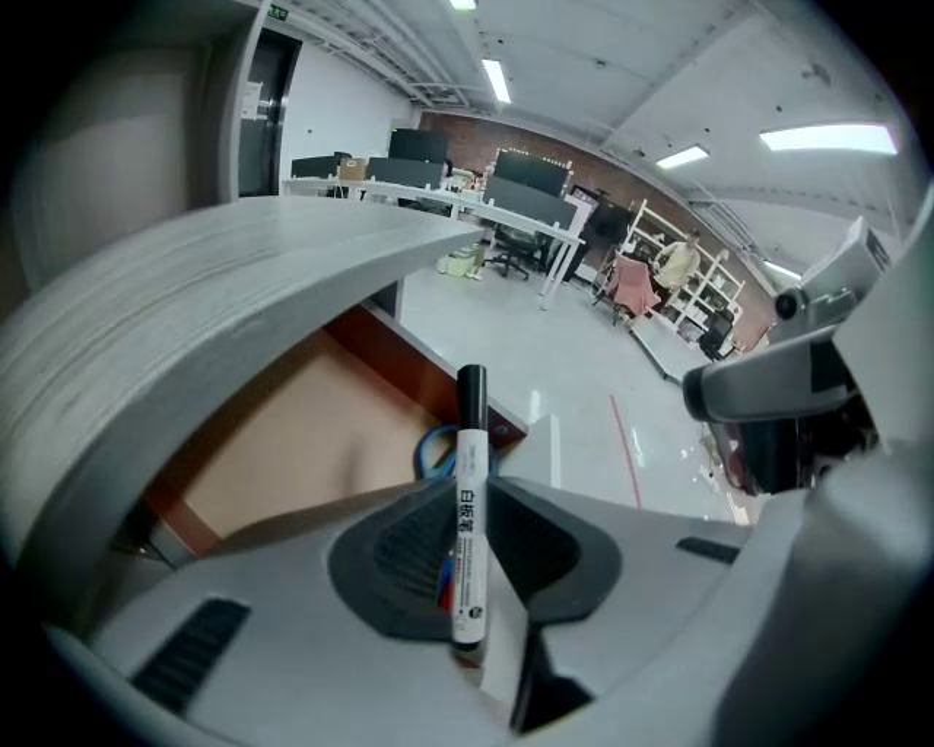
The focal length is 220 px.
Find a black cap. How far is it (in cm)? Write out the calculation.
Location: (472, 377)
Edges: (472, 365), (472, 428)
Size in the image = 428 - 365 = 63 px
True size ≈ 3.2 cm
Depth = focal length × true size / size in the image = 220 × 3.2 / 63 = 11.2 cm
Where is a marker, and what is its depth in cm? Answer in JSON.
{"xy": [472, 550], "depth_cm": 9.6}
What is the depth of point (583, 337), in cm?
179.9
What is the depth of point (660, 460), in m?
1.01
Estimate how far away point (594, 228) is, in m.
2.81
